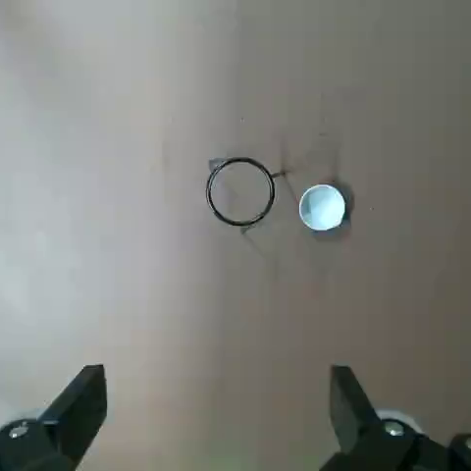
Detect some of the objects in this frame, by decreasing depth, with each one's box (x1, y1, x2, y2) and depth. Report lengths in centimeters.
black metal ring stand: [206, 157, 284, 228], 57.3 cm
white cup: [299, 184, 345, 231], 56.8 cm

